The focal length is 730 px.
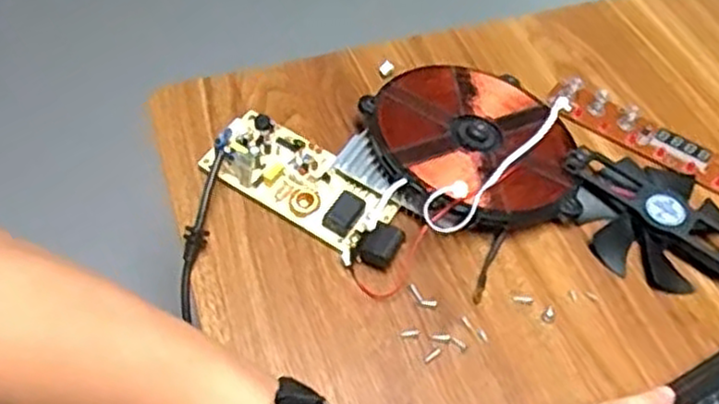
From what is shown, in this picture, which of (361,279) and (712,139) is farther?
(712,139)

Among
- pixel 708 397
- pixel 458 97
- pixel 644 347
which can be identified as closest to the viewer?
pixel 708 397

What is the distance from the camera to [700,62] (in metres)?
0.669

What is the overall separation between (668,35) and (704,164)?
14.4 cm

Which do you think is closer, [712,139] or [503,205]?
[503,205]

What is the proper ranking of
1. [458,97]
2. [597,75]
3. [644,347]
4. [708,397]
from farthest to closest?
[597,75]
[458,97]
[644,347]
[708,397]

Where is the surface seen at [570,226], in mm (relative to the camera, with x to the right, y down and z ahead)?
(149, 16, 555)

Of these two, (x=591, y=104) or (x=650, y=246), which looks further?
(x=591, y=104)

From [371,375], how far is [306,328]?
5.2 cm

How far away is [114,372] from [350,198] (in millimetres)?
265

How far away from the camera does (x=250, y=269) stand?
1.686 ft

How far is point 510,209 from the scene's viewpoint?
534 mm

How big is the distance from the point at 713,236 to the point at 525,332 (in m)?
0.164

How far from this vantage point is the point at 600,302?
528 mm

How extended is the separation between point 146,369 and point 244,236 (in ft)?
0.747

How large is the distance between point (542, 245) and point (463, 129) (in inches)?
3.95

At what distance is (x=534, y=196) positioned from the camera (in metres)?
0.543

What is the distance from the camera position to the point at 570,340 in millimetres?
509

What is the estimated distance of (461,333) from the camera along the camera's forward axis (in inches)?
19.72

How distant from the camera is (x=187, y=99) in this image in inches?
23.08

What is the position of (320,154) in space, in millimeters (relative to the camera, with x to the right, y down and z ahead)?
(-32, -37, 563)

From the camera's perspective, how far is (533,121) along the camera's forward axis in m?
0.592

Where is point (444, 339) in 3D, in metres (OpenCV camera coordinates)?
(0.053, 0.088, 0.497)
